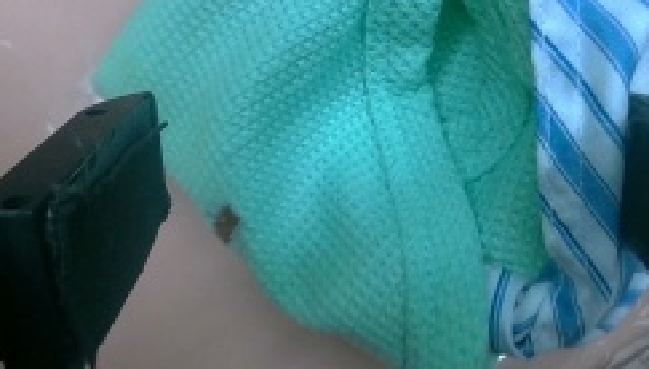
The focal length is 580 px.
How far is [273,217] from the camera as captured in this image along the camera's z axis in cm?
11.4

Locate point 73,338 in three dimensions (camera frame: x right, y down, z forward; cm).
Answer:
(-3.1, 1.9, 7.5)

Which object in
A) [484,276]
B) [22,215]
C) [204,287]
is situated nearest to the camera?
[22,215]

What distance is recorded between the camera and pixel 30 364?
7.5cm

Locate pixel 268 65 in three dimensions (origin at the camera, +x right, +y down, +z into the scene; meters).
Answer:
(-0.010, -0.022, 0.105)

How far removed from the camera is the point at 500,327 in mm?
109

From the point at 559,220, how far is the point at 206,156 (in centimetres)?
6.5

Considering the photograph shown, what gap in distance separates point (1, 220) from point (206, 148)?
49 millimetres

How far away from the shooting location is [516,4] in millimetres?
93

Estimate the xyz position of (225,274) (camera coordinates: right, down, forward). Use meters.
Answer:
(-0.027, 0.024, 0.160)

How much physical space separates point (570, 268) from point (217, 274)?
0.316 ft

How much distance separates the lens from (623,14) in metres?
0.084

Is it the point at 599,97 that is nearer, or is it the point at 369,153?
the point at 599,97

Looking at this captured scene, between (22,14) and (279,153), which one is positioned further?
(22,14)

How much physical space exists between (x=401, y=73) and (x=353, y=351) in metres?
0.083

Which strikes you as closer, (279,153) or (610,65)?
(610,65)

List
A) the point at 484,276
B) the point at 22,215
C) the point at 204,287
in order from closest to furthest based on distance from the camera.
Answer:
1. the point at 22,215
2. the point at 484,276
3. the point at 204,287

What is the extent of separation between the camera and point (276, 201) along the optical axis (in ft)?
0.369

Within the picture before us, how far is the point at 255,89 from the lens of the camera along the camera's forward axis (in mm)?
106

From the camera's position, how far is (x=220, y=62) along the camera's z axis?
0.110 m

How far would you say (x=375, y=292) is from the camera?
103 millimetres

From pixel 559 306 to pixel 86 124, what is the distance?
0.082 metres
